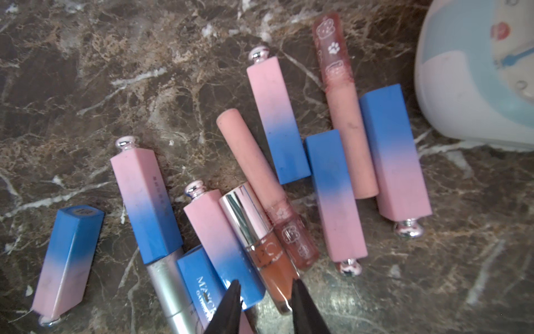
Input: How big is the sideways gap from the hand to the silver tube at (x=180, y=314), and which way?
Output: 5.3 centimetres left
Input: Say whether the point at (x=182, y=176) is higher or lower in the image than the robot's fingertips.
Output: higher
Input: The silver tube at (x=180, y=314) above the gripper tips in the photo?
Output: no
